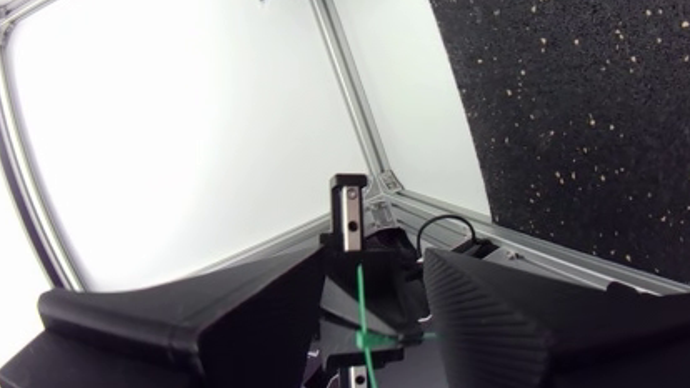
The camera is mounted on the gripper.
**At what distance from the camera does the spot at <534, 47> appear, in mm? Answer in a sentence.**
In camera coordinates, the spot at <534, 47> has a depth of 317 mm.

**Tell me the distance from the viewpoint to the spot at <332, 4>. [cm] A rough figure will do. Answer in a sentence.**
The spot at <332, 4> appears at a camera distance of 73 cm.

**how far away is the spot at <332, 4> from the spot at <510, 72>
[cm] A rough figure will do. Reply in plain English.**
Straight-line distance, the spot at <510, 72> to the spot at <332, 4>: 51 cm.

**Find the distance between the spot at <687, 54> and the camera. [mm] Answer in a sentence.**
The spot at <687, 54> lies at roughly 173 mm from the camera.

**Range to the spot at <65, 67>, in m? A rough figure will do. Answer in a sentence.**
From the lens, the spot at <65, 67> is about 0.61 m away.

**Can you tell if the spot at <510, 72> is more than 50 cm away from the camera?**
No.

